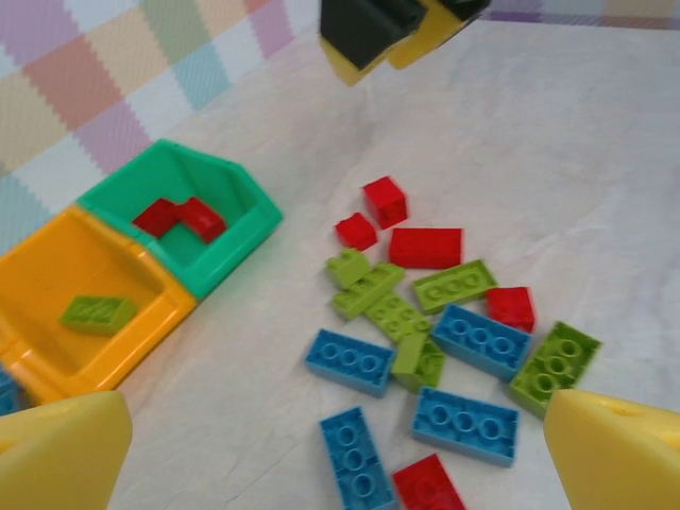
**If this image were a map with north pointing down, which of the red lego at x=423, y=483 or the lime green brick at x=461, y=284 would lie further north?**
the red lego

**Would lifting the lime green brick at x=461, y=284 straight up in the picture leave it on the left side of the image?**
no

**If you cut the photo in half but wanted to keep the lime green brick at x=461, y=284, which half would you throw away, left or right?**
left

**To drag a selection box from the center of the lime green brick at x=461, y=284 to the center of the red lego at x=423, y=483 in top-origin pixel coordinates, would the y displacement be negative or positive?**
positive

